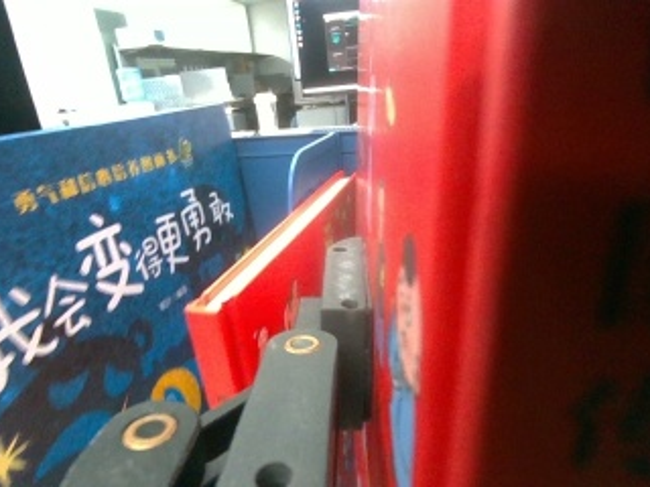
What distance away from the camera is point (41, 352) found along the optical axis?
0.16 meters

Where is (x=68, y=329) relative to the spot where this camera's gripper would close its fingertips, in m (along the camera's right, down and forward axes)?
(-0.113, 0.026, 0.061)

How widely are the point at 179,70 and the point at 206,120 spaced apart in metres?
4.75

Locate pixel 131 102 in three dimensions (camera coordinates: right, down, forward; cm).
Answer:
(-194.6, -142.3, 452.7)

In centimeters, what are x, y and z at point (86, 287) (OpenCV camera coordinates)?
(-9.6, 1.8, 18.2)

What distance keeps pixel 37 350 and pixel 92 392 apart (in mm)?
32

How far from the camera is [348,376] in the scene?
0.298 ft

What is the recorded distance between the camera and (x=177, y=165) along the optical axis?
0.24 metres

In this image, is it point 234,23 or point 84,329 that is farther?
point 234,23

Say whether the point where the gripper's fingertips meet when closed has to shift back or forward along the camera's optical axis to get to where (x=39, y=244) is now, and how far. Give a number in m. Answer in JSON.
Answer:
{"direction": "forward", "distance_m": 0.052}

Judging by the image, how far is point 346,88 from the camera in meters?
1.76

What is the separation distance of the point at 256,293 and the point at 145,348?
0.331 feet

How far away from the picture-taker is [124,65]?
4449mm

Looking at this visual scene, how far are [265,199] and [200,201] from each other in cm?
5.5

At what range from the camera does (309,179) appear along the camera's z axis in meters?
0.23

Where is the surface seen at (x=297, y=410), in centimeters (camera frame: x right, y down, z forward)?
(-0.4, 2.4, 6.5)

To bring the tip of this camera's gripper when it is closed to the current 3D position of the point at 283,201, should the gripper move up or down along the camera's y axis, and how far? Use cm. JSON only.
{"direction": "up", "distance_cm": 3.4}

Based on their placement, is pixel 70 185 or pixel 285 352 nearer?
pixel 285 352

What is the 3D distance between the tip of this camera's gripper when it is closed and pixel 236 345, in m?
0.05

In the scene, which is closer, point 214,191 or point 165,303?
point 165,303

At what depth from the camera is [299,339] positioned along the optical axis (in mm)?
81

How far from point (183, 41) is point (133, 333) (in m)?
4.71

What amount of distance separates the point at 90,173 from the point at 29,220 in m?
0.03

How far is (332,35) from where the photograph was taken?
1.69 meters

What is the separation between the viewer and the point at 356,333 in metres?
0.09

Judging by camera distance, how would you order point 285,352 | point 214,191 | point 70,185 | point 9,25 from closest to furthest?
point 285,352
point 70,185
point 214,191
point 9,25

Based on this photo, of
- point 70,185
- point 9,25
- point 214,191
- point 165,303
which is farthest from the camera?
point 9,25
